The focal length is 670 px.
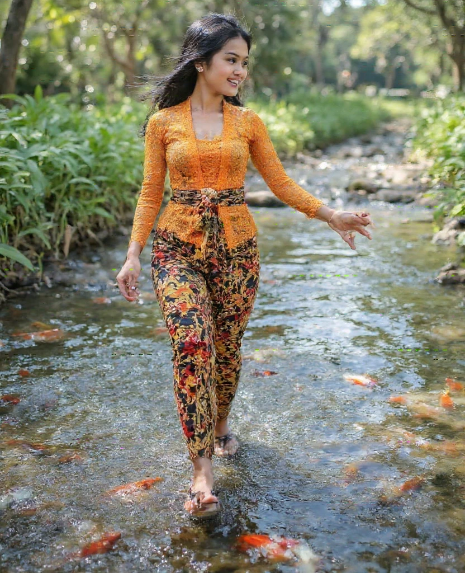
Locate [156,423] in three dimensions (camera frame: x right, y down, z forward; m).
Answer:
(-0.41, 0.73, 3.55)

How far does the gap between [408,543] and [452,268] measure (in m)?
4.17

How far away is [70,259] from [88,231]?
0.38 meters

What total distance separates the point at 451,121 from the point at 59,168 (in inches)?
231

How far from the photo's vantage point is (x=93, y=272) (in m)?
6.38

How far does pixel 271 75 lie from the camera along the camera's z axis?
26984 mm

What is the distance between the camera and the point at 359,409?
3.71 m

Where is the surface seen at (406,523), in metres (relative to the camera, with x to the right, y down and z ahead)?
(0.68, 0.92, 2.60)

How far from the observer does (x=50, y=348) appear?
4.66 meters

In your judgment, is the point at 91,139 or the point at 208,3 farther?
the point at 208,3

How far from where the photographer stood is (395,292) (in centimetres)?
596

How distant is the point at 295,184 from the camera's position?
10.3 ft

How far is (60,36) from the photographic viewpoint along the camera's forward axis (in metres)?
12.1

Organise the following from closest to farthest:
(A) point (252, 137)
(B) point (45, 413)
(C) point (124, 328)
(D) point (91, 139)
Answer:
(A) point (252, 137), (B) point (45, 413), (C) point (124, 328), (D) point (91, 139)

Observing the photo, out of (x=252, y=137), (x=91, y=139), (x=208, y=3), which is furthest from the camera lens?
(x=208, y=3)

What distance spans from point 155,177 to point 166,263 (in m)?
0.44

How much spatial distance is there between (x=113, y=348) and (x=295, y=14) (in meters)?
24.3

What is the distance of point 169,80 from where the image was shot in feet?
10.0

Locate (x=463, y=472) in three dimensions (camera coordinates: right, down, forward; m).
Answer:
(1.03, 0.83, 2.99)

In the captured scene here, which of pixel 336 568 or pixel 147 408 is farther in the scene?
pixel 147 408

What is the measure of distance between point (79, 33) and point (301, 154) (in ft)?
31.0

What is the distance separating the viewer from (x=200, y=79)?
3.05m

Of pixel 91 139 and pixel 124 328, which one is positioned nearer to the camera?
pixel 124 328
